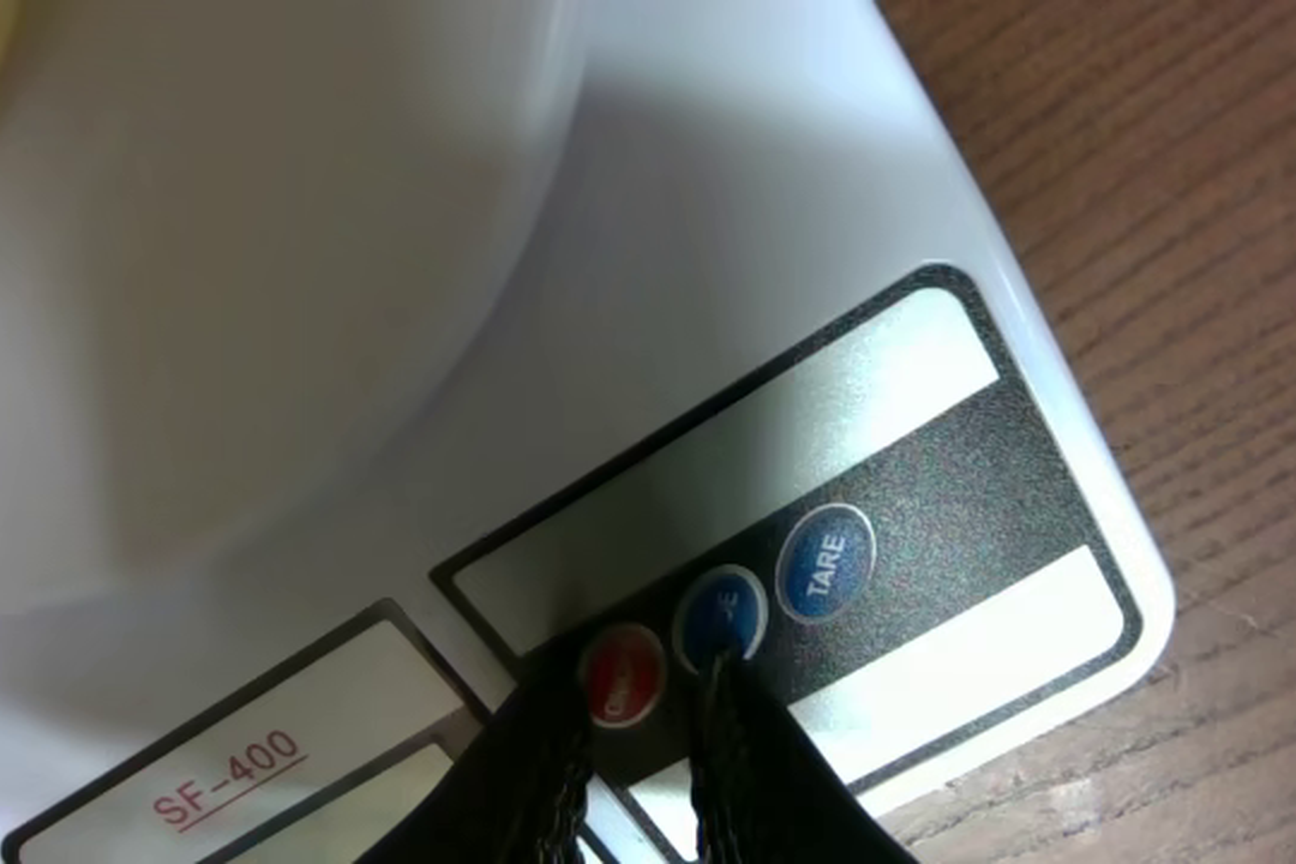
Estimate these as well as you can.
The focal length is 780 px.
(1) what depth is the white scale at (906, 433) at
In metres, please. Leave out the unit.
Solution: 0.087
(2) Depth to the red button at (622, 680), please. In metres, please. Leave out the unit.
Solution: 0.095
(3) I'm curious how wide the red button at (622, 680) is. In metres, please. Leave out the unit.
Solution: 0.010
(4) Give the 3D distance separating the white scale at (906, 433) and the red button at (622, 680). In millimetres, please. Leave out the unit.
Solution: 45
